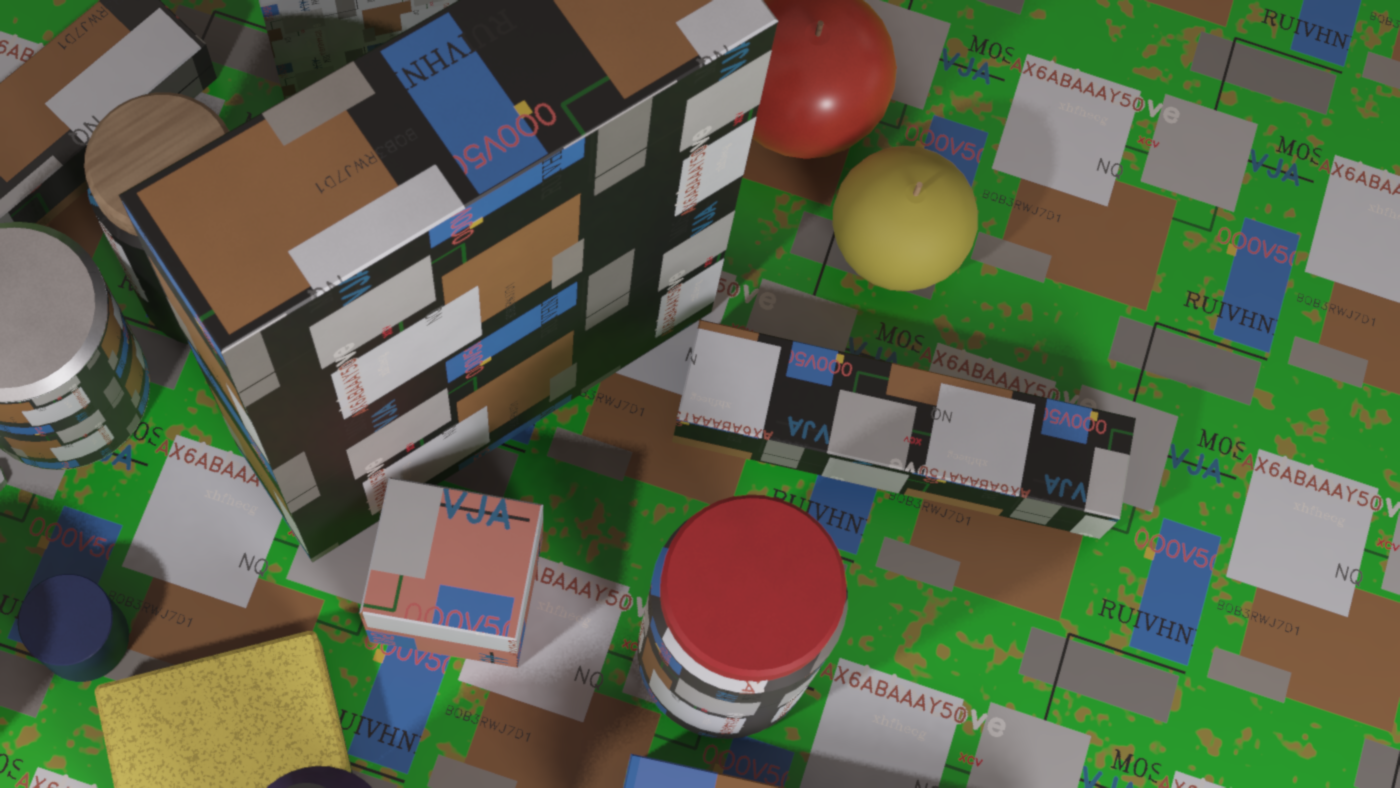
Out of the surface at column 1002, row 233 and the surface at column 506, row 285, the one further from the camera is the surface at column 1002, row 233.
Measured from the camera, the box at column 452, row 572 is 90.2 centimetres away.
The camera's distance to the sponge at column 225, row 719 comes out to 90.7 centimetres.
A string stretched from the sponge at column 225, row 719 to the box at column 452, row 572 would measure 11.0 centimetres.
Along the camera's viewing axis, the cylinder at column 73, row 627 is 90.7 centimetres out.
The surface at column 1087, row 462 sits 96.0 centimetres from the camera.
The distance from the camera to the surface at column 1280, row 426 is 101.1 centimetres.
